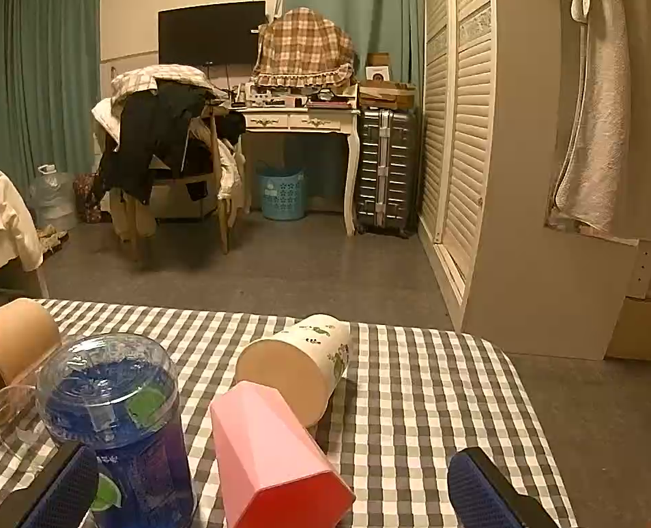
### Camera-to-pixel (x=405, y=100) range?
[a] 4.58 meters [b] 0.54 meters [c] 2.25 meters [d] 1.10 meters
[c] 2.25 meters

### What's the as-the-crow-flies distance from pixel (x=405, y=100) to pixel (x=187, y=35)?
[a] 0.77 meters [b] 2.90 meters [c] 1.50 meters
[c] 1.50 meters

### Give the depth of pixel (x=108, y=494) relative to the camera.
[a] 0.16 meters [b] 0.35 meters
[a] 0.16 meters

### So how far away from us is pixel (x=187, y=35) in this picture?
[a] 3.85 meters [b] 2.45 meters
[b] 2.45 meters

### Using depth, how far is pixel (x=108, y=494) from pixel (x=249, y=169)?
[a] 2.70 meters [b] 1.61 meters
[a] 2.70 meters

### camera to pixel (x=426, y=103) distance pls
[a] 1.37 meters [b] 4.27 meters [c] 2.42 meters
[c] 2.42 meters

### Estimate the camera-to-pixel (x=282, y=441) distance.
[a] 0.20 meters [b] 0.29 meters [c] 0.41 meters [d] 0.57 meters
[a] 0.20 meters

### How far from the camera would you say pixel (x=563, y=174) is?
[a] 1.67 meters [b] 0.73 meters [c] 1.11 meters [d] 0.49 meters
[c] 1.11 meters

